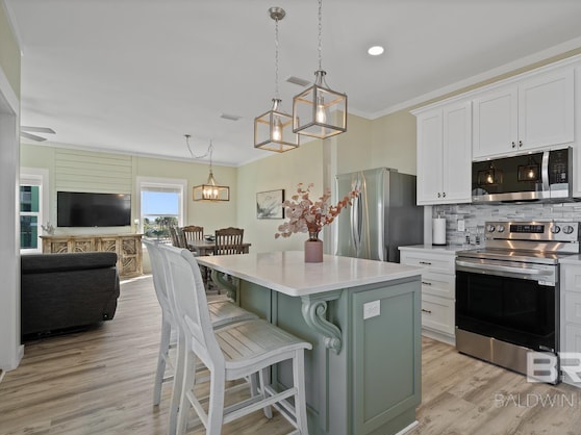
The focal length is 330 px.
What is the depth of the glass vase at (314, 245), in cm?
224.8
